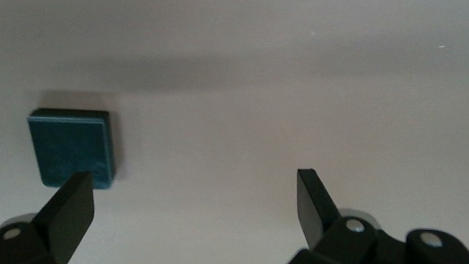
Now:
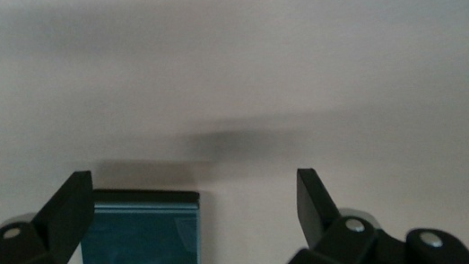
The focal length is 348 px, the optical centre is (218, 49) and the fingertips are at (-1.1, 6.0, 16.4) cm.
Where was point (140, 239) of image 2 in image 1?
[67, 138]
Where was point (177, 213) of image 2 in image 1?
[91, 123]
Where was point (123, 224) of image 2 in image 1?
[56, 129]
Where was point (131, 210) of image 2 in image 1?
[61, 120]
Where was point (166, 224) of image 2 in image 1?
[84, 129]
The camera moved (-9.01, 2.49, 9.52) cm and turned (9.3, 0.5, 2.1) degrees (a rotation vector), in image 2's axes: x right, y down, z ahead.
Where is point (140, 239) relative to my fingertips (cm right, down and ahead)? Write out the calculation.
Same point in image 1: (67, 138)
Lens distortion: small
Corrected for the turn = (67, 138) rotated by (-9.3, -0.5, -2.1) degrees = (59, 208)
Parallax in x = 59 - 140 = -81 px
Pixels from centre = 59 - 218 = -159 px
Depth = (focal length * move right - pixels from centre * move ahead) / parallax = (348 * (-9.01) - (-159) * 9.52) / (-81) = (-3135.48 - (-1513.68)) / (-81) = -1621.8 / (-81) = 20.0 cm
Right of the camera = (x - centre x) * depth / focal length = (140 - 218) * 20.0 / 348 = -4.5 cm
Down from the camera = (y - centre y) * depth / focal length = (239 - 49) * 20.0 / 348 = 10.9 cm
From the fingertips = (right, down, depth) - fingertips = (-4.5, 10.9, 20.0) - (-1.1, 6.0, 16.4) = (-3.4, 4.9, 3.6) cm
Between the fingers? no
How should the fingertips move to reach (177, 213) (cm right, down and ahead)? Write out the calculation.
Same point in image 1: (91, 123)
Lens distortion: small
Corrected for the turn = (91, 123) rotated by (-9.3, -0.5, -2.1) degrees = (85, 190)
Parallax in x = 85 - 177 = -92 px
Pixels from centre = 85 - 218 = -133 px
Depth = (focal length * move right - pixels from centre * move ahead) / parallax = (348 * (-9.01) - (-133) * 9.52) / (-92) = (-3135.48 - (-1266.16)) / (-92) = -1869.32 / (-92) = 20.3 cm
Right of the camera = (x - centre x) * depth / focal length = (177 - 218) * 20.3 / 348 = -2.4 cm
Down from the camera = (y - centre y) * depth / focal length = (213 - 49) * 20.3 / 348 = 9.6 cm
From the fingertips = (right, down, depth) - fingertips = (-2.4, 9.6, 20.3) - (-1.1, 6.0, 16.4) = (-1.3, 3.6, 3.9) cm
Between the fingers? no
